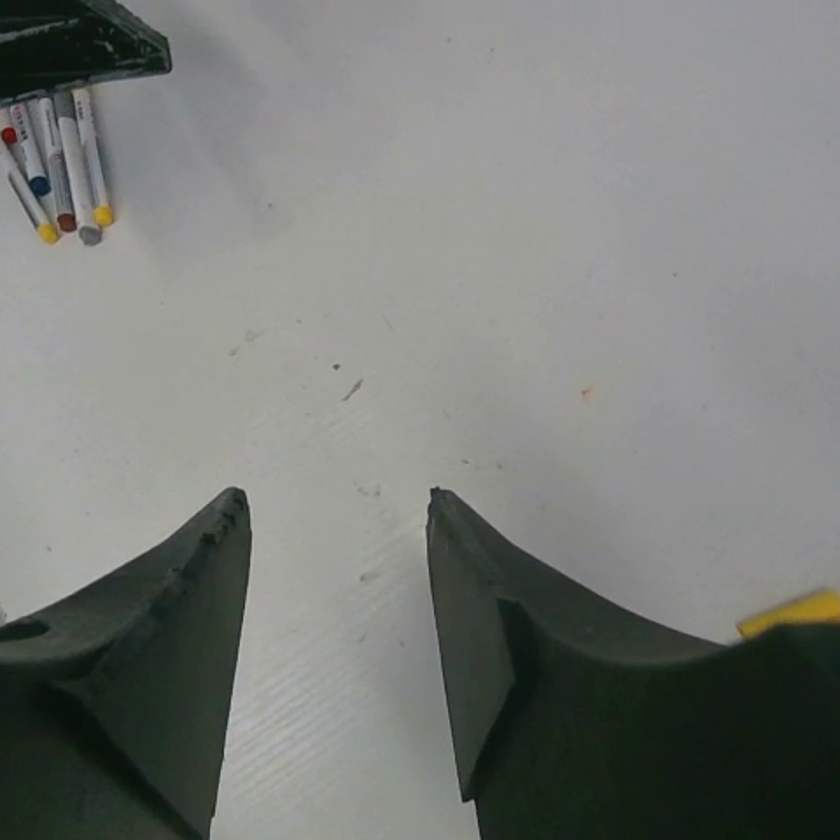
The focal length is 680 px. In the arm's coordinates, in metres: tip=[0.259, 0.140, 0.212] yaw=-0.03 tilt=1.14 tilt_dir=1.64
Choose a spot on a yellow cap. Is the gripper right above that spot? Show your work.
Yellow cap: pixel (823, 604)
Where the gripper would land: (426, 556)
Offset right in the image ~ 0.171 m
Offset up in the image ~ -0.023 m
Image right, in the arm's axes = (cos(yaw), sin(yaw)) = (cos(-0.03), sin(-0.03)) = (1.000, -0.030)
Image up, in the arm's axes = (-sin(yaw), cos(yaw)) = (0.030, 1.000)
Move = offset right * image right + offset up * image up = 0.171 * (1.000, -0.030) + (-0.023) * (0.030, 1.000) = (0.170, -0.028) m
New position = tip + move = (0.259, 0.140) + (0.170, -0.028) = (0.429, 0.112) m
Length of the move = sqrt(0.170**2 + (-0.028)**2) = 0.172 m
Lined up (within 0.02 m)? 0.172 >= 0.02, so no
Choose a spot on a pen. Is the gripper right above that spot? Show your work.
Pen: pixel (49, 228)
Where the gripper would land: (426, 556)
Offset right in the image ~ -0.228 m
Offset up in the image ~ 0.200 m
Image right, in the arm's axes = (cos(yaw), sin(yaw)) = (cos(-0.03), sin(-0.03)) = (1.000, -0.030)
Image up, in the arm's axes = (-sin(yaw), cos(yaw)) = (0.030, 1.000)
Move = offset right * image right + offset up * image up = -0.228 * (1.000, -0.030) + 0.200 * (0.030, 1.000) = (-0.222, 0.207) m
New position = tip + move = (0.259, 0.140) + (-0.222, 0.207) = (0.037, 0.347) m
Length of the move = sqrt((-0.222)**2 + 0.207**2) = 0.304 m
Lined up (within 0.02 m)? 0.304 >= 0.02, so no
